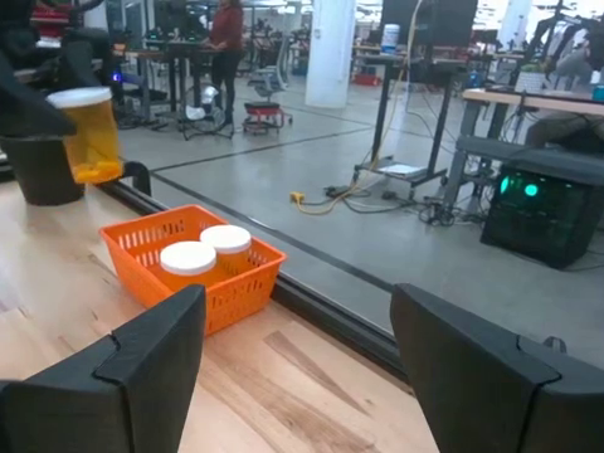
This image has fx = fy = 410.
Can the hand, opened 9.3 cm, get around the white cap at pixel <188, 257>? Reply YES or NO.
YES
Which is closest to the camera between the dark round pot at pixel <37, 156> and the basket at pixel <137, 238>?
The nearer one is the basket.
